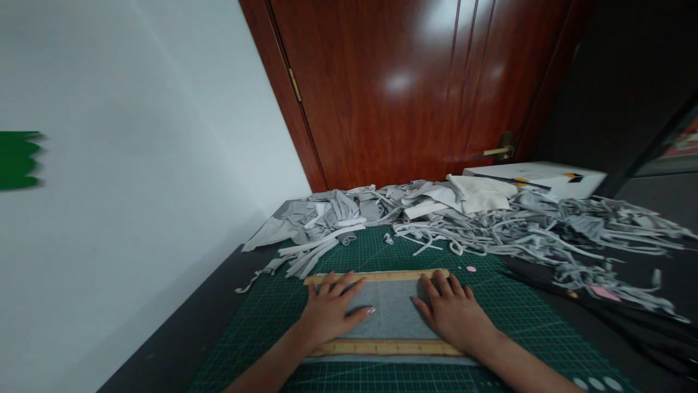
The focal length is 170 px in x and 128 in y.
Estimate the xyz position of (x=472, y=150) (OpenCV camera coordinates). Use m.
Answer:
(0.539, -0.291, 0.795)

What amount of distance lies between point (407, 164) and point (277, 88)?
0.678 metres

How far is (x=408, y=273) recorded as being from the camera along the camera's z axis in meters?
0.393

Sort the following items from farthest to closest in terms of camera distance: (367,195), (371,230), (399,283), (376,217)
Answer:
(367,195)
(376,217)
(371,230)
(399,283)

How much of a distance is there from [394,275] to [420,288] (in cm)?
6.0

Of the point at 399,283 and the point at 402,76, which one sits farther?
the point at 402,76

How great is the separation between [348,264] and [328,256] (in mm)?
70

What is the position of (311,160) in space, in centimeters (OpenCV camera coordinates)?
(-21.3, -23.8, 82.0)

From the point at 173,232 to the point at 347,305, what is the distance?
1034 mm

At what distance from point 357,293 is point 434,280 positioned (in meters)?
0.164

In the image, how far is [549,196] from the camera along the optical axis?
0.578m

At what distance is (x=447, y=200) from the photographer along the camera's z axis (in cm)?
52.0

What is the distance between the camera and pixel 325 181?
88.9 cm

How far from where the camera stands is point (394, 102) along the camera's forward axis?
69.4 centimetres

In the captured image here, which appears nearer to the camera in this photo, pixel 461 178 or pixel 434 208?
pixel 434 208

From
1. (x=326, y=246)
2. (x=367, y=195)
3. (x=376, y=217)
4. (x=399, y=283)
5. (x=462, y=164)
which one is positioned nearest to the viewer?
(x=399, y=283)

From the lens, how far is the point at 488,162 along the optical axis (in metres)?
0.830

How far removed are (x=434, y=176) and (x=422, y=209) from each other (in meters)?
0.446

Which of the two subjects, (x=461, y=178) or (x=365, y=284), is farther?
(x=461, y=178)

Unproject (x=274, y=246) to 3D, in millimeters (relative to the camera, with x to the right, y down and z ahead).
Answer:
(-256, 207, 542)

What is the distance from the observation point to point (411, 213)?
0.538 m

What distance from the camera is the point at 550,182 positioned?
57.6 cm

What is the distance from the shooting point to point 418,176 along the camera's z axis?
0.888 m
